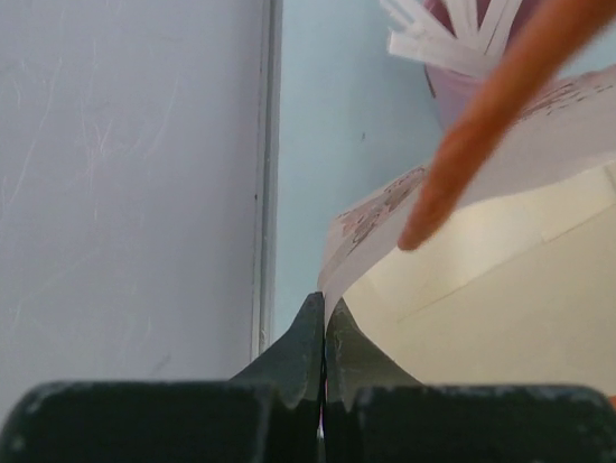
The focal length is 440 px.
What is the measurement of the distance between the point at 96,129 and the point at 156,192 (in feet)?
0.259

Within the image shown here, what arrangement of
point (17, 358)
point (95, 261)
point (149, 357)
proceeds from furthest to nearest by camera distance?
point (149, 357)
point (95, 261)
point (17, 358)

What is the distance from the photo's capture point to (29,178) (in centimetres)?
29.7

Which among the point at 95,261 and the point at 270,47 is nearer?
the point at 95,261

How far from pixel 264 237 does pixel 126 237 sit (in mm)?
197

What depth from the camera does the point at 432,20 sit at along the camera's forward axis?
1.045ft

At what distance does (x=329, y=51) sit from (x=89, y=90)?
0.286 meters

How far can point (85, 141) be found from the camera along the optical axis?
13.37 inches

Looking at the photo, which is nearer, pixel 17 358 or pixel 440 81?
pixel 17 358

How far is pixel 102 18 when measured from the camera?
0.355 m

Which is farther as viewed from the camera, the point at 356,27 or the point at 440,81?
the point at 356,27

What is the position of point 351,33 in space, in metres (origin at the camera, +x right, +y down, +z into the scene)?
(0.052, -0.234, 0.516)

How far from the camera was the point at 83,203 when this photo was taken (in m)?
0.336

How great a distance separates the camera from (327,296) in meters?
0.133

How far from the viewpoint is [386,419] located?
31mm

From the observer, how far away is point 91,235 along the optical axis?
0.342 m

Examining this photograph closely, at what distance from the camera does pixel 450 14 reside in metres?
0.328

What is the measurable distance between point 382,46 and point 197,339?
0.384 meters

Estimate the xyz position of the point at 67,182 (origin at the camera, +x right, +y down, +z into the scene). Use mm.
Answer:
(-175, -36, 325)

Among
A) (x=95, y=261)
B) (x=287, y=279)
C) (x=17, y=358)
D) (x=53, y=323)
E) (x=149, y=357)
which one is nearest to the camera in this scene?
(x=17, y=358)

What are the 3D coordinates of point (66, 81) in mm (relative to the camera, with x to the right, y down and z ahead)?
(-174, -109, 324)

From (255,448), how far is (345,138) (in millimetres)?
483

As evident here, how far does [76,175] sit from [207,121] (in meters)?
0.182
